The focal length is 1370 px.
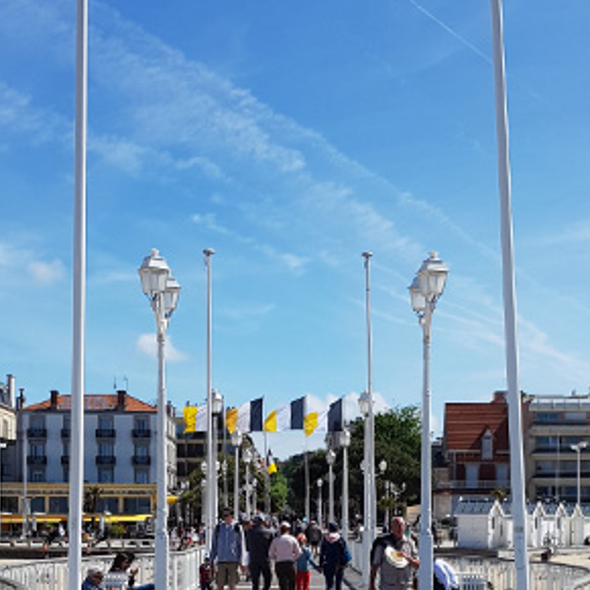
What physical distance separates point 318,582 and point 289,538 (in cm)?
1200

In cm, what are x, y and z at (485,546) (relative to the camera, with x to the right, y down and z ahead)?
(944, 1247, 6783)

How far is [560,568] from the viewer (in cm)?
1758

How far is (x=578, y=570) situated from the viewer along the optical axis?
1667 cm

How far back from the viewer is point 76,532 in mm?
10758

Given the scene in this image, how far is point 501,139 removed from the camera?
11803mm

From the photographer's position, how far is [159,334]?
18.2 m

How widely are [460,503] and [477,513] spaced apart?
1724mm

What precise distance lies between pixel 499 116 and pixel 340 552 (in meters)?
12.0

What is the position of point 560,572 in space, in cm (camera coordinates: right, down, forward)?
(342, 358, 1761)

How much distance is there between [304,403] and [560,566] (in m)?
17.6

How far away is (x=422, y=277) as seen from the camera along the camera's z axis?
1907 centimetres

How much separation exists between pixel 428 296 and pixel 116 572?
5893 millimetres

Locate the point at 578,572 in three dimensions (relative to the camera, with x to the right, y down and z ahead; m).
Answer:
(3.45, 3.38, 16.61)

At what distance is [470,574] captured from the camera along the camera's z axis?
66.3 feet

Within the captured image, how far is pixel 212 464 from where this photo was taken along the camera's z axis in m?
30.3

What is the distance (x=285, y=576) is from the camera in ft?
72.1
